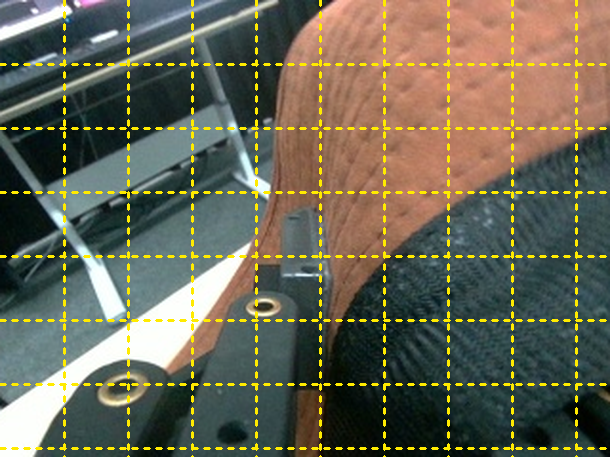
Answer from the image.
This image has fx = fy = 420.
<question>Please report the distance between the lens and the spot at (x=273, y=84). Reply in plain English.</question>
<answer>The range from the camera to the spot at (x=273, y=84) is 8 feet.</answer>
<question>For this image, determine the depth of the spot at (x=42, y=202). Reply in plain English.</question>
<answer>Relative to the camera, the spot at (x=42, y=202) sits at a depth of 5 feet.</answer>
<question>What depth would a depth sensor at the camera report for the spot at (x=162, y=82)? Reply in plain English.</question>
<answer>From the lens, the spot at (x=162, y=82) is about 6 feet away.</answer>
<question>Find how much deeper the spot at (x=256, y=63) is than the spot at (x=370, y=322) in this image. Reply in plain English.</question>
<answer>In this image, the spot at (x=256, y=63) is behind the spot at (x=370, y=322) by roughly 7 feet.</answer>
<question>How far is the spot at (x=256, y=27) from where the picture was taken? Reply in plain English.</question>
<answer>The spot at (x=256, y=27) sits 7 feet from the camera.</answer>
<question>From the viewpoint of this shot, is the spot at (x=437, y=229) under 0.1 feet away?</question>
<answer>no</answer>
